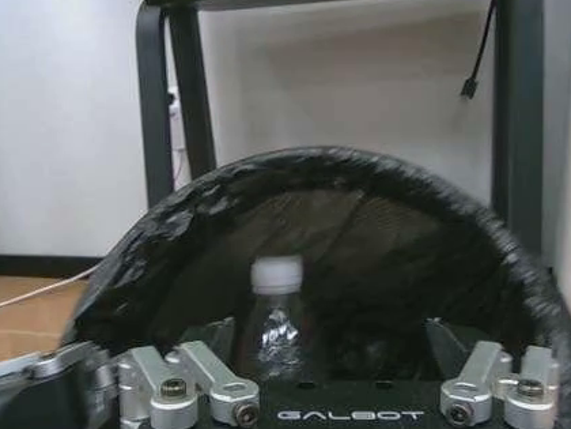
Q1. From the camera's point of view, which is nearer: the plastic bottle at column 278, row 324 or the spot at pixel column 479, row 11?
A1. The plastic bottle at column 278, row 324

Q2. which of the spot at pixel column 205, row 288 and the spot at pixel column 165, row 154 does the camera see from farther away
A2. The spot at pixel column 165, row 154

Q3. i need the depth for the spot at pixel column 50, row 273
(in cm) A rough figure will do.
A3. 129 cm

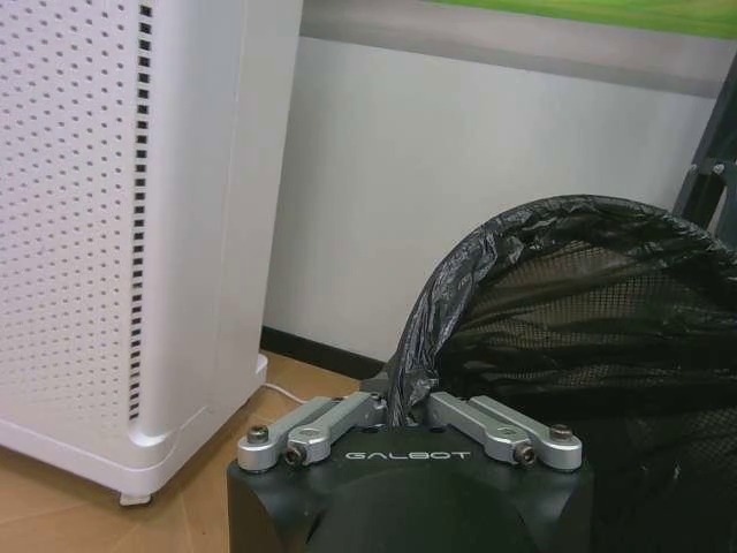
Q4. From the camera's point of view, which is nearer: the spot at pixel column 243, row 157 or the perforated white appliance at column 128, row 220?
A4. The perforated white appliance at column 128, row 220

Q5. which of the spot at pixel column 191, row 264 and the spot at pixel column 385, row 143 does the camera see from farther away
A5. The spot at pixel column 385, row 143

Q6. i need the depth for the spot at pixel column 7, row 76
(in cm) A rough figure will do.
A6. 45 cm

